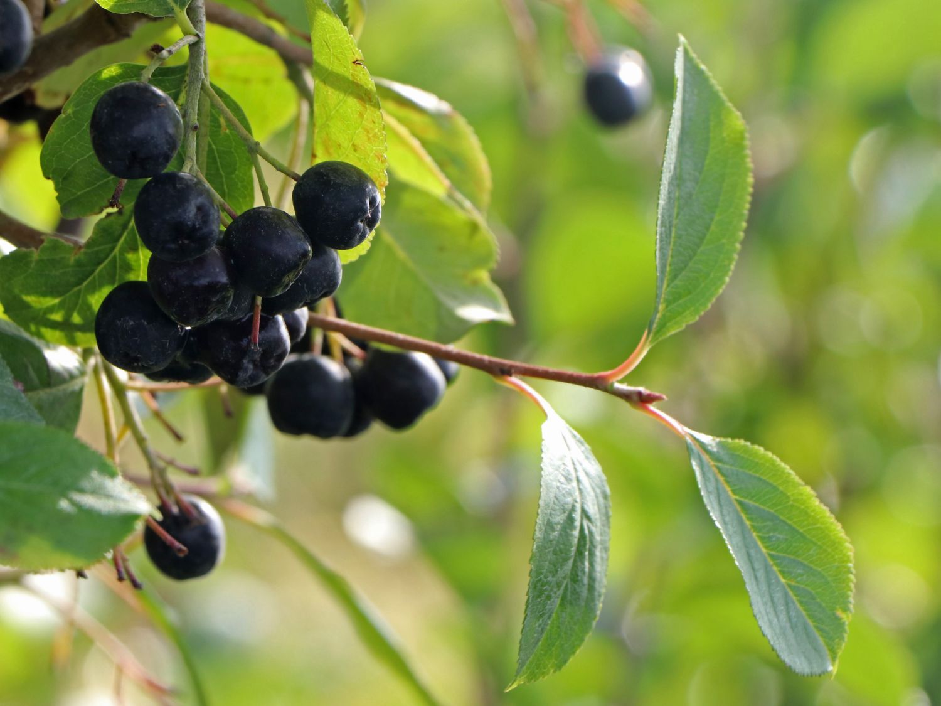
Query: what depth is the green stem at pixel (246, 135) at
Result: 17.5 cm
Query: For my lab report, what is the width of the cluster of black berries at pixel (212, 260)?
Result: 3.3 cm
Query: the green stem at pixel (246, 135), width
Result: 0.1 cm
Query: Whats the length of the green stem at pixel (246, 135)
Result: 1.5 cm
